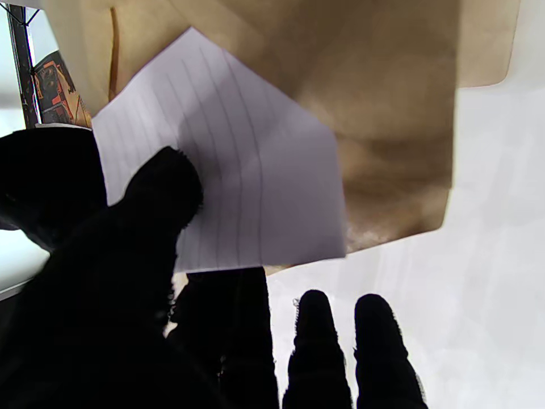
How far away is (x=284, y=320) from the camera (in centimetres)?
61.6

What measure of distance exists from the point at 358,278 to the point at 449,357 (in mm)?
156

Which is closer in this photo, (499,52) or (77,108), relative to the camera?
(499,52)

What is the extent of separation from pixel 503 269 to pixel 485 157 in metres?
0.136

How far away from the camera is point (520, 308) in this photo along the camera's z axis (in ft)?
1.261

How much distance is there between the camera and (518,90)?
0.361 metres

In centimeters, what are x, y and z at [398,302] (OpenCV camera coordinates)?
(18.6, 14.5, 46.9)

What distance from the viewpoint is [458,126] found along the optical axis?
1.308 feet

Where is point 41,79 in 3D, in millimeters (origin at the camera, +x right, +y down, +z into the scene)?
(-1962, -1062, 2502)

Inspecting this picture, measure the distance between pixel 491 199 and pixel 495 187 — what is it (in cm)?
1.4

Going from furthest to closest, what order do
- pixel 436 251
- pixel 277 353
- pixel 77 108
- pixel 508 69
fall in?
1. pixel 77 108
2. pixel 277 353
3. pixel 436 251
4. pixel 508 69

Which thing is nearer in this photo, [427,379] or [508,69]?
[508,69]

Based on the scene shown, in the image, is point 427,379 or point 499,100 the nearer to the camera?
point 499,100

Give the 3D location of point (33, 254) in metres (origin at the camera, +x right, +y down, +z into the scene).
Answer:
(-2.459, 0.518, 3.005)

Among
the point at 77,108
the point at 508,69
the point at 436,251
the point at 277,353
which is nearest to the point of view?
the point at 508,69

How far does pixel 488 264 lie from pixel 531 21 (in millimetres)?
274

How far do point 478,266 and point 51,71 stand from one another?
120.70 inches

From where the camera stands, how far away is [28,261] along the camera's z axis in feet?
9.752

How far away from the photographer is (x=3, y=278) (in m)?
2.830

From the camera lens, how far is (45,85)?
2.465 m

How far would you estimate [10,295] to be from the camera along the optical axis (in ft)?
9.512

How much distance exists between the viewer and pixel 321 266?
0.546 meters

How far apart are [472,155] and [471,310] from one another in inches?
7.78
